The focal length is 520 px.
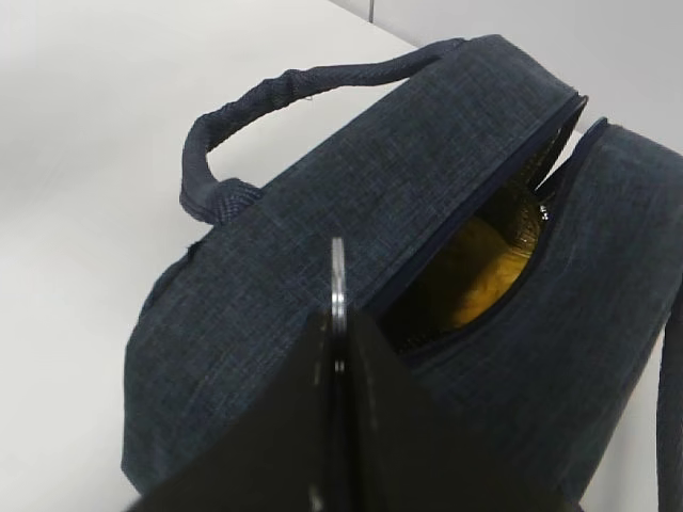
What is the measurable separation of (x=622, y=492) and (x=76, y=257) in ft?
1.271

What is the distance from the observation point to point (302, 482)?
61 mm

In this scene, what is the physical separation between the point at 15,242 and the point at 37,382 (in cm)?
12.4

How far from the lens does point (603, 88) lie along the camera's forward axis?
46.4 centimetres

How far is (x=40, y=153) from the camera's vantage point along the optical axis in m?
0.459

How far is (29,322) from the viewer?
0.360 meters

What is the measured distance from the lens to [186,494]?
0.059 m

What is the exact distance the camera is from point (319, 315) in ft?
0.376

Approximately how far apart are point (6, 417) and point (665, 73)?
1.746ft

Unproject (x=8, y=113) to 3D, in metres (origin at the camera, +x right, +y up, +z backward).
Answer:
(-0.311, 0.114, -0.489)

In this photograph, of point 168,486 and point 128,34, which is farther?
point 128,34

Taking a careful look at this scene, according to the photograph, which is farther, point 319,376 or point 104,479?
point 104,479

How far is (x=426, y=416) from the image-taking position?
7.7 cm

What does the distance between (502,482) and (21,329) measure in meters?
0.381

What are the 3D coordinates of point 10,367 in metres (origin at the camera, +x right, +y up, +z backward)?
(-0.215, -0.084, -0.340)

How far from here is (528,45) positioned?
0.491 meters

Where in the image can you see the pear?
(482, 270)

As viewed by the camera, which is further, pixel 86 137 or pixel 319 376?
pixel 86 137
